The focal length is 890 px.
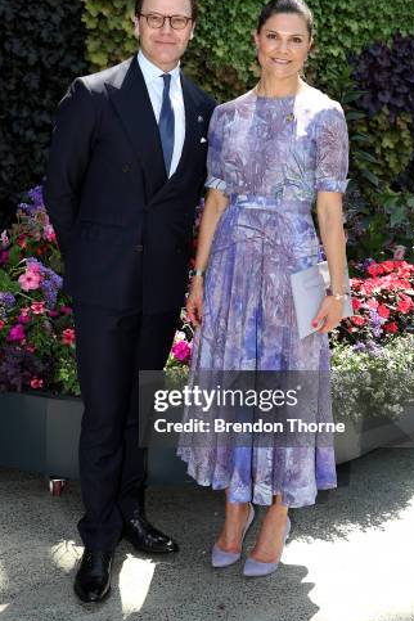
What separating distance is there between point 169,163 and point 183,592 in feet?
4.68

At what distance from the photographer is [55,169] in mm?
2800

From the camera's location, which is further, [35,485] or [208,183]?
[35,485]

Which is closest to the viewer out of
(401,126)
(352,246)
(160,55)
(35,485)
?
(160,55)

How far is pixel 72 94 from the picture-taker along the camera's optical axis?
276cm

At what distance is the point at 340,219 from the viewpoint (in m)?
2.84

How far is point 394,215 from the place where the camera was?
5391 millimetres

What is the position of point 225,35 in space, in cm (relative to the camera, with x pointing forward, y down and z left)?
(571, -179, -12)

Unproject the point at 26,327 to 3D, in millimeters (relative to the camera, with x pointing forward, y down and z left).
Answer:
(3852, 72, 783)

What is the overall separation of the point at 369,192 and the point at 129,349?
3708 mm

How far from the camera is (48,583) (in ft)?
9.92

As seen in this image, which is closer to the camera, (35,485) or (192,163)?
(192,163)

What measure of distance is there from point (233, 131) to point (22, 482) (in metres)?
1.84

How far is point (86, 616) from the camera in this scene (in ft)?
9.32

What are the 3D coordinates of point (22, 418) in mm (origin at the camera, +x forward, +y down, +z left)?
(3598, 435, 744)

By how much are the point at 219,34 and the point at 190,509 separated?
129 inches

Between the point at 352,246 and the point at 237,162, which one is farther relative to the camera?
the point at 352,246

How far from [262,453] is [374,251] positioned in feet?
8.09

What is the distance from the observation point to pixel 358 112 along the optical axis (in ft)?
20.5

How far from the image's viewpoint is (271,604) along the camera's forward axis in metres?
2.96

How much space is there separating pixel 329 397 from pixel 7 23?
304 cm

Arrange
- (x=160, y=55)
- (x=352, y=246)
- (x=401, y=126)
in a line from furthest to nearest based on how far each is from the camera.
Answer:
(x=401, y=126) > (x=352, y=246) > (x=160, y=55)

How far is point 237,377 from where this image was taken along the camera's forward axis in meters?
2.97
